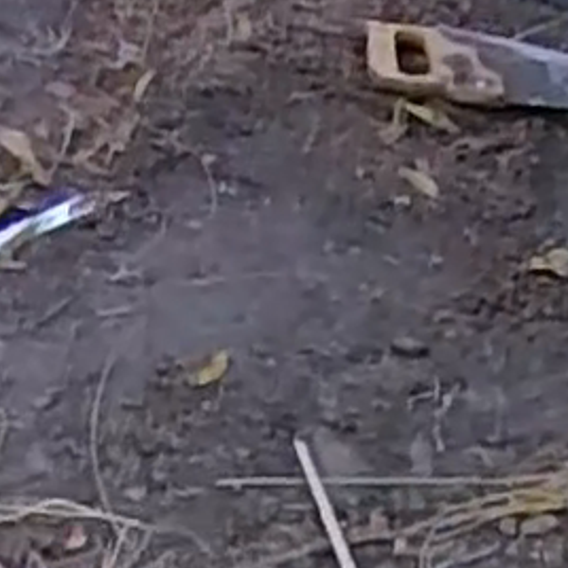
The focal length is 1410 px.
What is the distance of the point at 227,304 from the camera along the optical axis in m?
1.10

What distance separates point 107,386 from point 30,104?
39.8cm

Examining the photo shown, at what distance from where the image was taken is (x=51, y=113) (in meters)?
1.31

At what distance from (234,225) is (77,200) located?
0.13 meters

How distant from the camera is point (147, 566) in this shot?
0.89 metres

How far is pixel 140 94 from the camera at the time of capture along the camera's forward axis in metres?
1.32

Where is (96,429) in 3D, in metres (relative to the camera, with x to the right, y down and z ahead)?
(-0.128, 0.098, 0.991)

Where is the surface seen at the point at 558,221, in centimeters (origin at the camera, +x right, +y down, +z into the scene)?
(23.9, -5.4, 122.2)

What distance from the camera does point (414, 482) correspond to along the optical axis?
0.97 m

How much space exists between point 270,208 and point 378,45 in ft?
0.89

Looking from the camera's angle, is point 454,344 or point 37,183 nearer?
point 454,344

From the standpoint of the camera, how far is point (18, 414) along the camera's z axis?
1003mm

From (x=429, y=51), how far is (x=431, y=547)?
1.955 feet

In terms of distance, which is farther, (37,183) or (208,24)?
(208,24)

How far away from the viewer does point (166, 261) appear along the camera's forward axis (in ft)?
3.75

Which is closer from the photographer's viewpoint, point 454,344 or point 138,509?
point 138,509

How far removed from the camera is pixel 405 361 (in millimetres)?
1066

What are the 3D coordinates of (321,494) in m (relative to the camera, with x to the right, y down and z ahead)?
(0.025, 0.139, 0.957)

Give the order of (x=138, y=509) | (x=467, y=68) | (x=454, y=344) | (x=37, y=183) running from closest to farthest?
(x=138, y=509)
(x=454, y=344)
(x=37, y=183)
(x=467, y=68)

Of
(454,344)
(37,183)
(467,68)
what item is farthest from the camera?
(467,68)

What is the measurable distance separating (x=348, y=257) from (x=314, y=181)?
0.11 meters

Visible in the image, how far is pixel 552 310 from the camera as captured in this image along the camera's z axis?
3.660 ft

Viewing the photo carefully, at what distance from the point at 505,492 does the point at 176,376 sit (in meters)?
0.25
